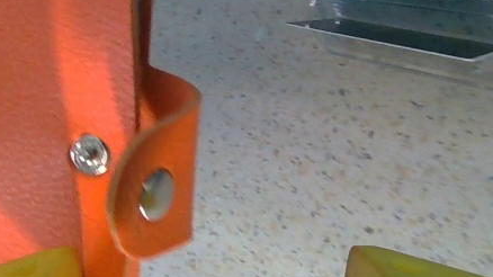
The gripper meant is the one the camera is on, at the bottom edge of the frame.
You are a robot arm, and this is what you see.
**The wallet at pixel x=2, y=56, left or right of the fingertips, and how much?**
Left 46 mm

